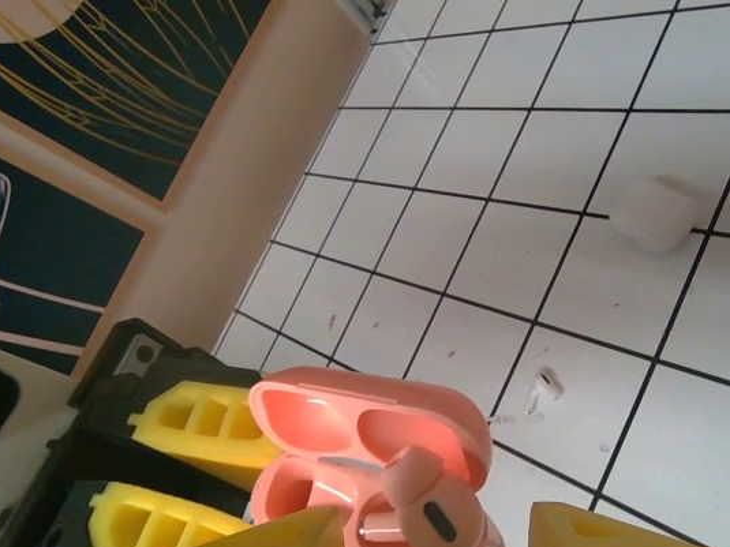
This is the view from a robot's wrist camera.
1. If a pointer moved straight across the picture from left to right, would it pass the small white block near (652,213) before the white earbud near (541,392)?
A: no
B: yes
A
2. If the photo were read like a map with north at the top, which of the small white block near (652,213) or the white earbud near (541,392) would be further south?
A: the small white block
B: the white earbud
B
3. If the white earbud near (541,392) and the small white block near (652,213) exchange spots in this image, where does the small white block near (652,213) sit relative to the white earbud near (541,392), left or right?
A: left
B: right
A
